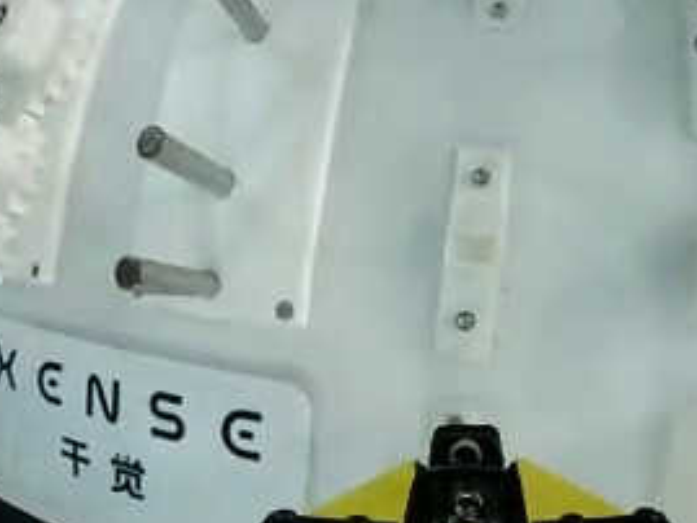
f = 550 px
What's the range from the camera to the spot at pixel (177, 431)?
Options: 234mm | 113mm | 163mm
163mm
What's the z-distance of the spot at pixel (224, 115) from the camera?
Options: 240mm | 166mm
166mm
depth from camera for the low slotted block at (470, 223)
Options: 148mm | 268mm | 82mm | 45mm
148mm
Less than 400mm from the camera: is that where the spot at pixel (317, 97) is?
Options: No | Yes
Yes
